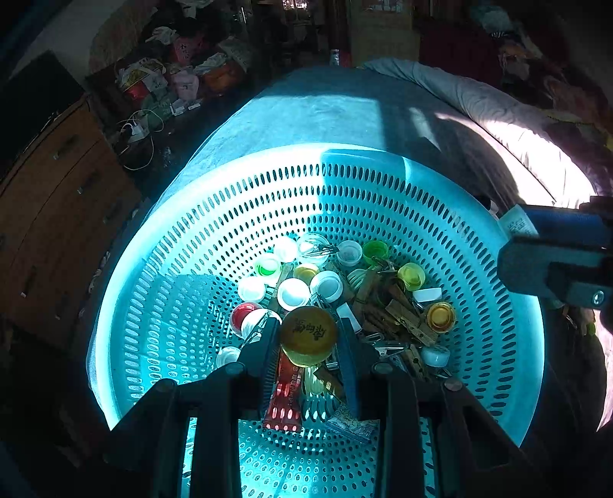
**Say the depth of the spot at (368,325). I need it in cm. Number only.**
21

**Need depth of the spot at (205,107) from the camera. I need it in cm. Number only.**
98

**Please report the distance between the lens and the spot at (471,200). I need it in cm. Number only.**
18

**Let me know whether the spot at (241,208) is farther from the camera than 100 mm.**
yes

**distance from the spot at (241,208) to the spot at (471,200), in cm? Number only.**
24

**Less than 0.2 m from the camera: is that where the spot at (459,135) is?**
no

